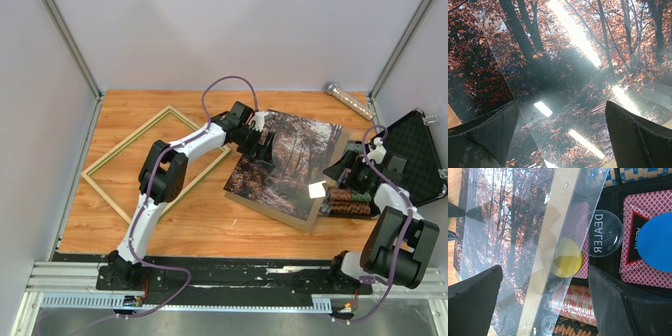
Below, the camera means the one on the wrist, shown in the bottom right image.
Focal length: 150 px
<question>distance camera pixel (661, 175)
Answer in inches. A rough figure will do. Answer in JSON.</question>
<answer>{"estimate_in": 5}</answer>
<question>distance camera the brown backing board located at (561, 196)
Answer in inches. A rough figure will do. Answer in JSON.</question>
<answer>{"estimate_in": 5}</answer>
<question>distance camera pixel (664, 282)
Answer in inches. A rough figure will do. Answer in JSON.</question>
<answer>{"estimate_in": 6}</answer>
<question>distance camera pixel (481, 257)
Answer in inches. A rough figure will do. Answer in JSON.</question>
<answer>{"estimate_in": 11}</answer>
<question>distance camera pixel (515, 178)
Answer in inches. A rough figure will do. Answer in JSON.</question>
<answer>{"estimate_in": 7}</answer>
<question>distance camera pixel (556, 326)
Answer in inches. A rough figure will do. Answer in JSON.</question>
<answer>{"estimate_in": 7}</answer>
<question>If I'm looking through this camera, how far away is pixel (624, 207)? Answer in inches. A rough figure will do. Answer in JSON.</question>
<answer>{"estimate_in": 6}</answer>
